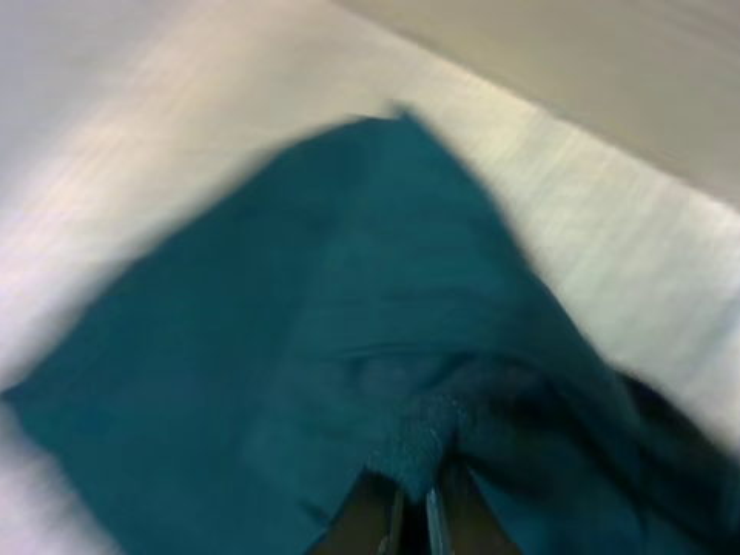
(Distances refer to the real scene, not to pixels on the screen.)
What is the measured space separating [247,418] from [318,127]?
0.154 meters

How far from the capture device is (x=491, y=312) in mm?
224

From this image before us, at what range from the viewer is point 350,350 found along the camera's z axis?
236mm

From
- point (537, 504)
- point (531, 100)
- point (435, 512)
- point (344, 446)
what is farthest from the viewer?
point (531, 100)

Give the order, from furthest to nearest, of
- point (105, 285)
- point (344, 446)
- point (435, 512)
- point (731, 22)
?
point (105, 285) → point (344, 446) → point (731, 22) → point (435, 512)

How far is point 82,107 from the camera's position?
31.9 centimetres

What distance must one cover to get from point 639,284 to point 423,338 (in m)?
0.099

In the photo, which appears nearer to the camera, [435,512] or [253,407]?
[435,512]

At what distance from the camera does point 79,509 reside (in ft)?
0.817

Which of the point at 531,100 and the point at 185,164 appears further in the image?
the point at 185,164

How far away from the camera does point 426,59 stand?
0.270 metres

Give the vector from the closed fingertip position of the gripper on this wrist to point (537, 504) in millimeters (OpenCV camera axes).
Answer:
(60, 59, 104)

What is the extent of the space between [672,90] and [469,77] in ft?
0.353

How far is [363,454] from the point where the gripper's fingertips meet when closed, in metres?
0.134

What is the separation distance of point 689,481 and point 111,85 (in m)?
0.372

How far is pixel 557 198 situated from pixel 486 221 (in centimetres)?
3.5

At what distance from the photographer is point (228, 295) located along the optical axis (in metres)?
0.260

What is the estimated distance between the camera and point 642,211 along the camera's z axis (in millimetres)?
220

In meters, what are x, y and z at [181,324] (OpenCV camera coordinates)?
(-0.095, 0.024, 0.262)

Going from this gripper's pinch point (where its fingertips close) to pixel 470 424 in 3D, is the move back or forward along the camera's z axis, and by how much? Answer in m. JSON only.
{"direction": "forward", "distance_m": 0.119}

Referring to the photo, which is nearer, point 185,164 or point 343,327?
point 343,327

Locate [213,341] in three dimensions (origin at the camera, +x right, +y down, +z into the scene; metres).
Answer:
(-0.077, 0.032, 0.255)

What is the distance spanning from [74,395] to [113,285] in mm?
58

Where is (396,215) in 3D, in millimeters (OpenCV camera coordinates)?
(14, -31, 249)

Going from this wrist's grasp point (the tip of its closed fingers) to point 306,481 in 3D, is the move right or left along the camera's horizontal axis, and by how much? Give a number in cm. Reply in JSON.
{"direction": "left", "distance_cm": 3.6}

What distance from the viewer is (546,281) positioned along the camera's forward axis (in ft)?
0.730

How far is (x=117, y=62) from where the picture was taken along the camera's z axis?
1.059 ft
